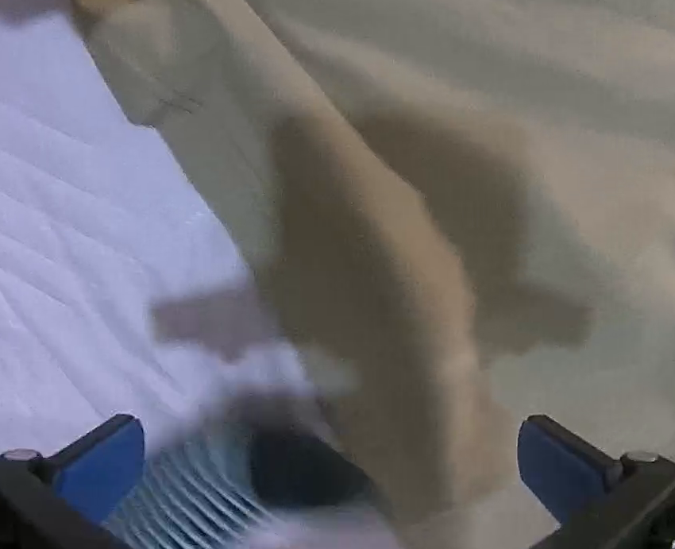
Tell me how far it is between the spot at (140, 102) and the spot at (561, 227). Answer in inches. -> About 6.2 in apart.
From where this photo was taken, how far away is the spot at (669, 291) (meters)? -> I'd say 0.226 m.
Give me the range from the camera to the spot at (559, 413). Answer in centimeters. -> Roughly 24.3 cm from the viewpoint.
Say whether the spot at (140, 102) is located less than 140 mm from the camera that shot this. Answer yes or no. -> No.
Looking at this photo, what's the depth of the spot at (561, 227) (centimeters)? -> 21.0 cm, roughly.
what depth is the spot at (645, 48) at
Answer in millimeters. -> Looks like 188 mm.
